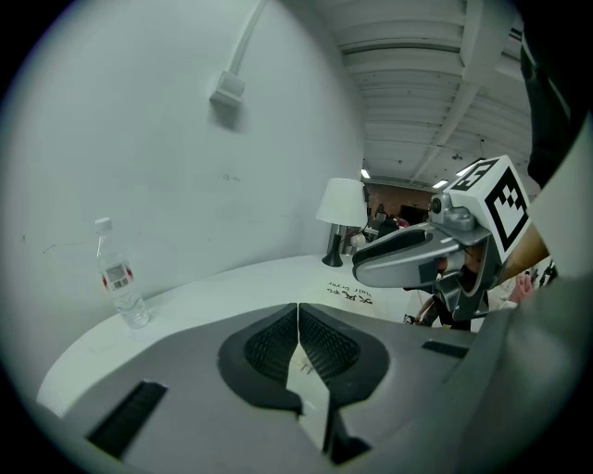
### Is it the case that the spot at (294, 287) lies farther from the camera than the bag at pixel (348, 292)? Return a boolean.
True

